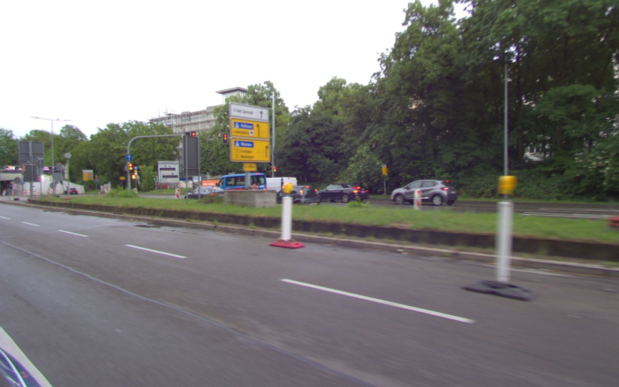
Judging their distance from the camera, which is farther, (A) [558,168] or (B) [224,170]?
(B) [224,170]

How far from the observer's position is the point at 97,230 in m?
15.5

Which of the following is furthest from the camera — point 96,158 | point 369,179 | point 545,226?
point 96,158

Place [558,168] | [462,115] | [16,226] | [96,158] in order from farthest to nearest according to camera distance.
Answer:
[96,158], [462,115], [558,168], [16,226]

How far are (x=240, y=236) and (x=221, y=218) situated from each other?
7.61ft

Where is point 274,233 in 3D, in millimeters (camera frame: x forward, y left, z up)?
(12135, 1101, -1207)

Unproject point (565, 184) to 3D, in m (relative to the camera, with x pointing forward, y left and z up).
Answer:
(24.82, -16.88, 0.58)

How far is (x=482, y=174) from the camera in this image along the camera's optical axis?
98.7 ft

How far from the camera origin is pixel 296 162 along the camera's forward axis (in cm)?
4143

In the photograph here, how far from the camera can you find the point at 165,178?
6058 centimetres

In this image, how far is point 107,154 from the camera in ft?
257

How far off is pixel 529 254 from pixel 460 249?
129 cm

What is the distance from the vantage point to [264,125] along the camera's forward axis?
17677 millimetres

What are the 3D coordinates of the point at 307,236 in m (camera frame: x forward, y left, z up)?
(11.14, 0.05, -1.21)

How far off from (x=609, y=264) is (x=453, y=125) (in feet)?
90.9

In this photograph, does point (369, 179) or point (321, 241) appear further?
point (369, 179)

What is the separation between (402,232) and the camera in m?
9.46

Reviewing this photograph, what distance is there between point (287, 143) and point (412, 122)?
546 inches

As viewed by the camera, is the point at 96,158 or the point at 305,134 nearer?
the point at 305,134

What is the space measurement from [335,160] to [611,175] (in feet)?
85.1

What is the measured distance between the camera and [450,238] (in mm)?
8629

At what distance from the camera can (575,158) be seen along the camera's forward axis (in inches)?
979

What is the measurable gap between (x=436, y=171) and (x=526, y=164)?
7.00 metres
